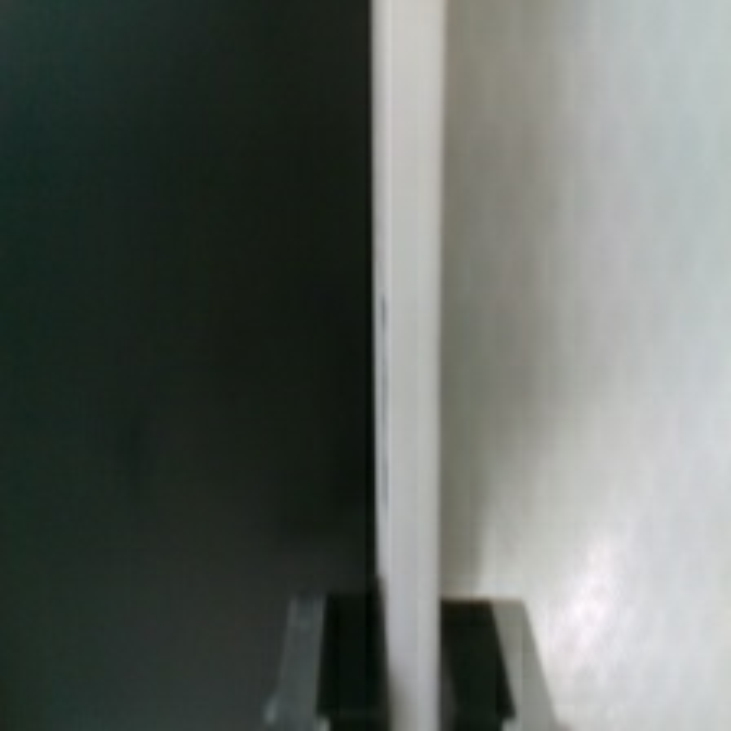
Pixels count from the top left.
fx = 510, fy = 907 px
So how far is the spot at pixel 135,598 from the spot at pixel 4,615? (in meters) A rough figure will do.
0.03 meters.

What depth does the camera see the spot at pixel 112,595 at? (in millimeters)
130 millimeters.

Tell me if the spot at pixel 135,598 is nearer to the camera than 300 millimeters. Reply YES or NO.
YES.

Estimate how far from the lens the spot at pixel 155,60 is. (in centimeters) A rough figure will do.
11 centimeters.

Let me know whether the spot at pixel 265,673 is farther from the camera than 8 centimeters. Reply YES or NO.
YES.

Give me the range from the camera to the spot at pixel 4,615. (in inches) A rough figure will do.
5 inches.

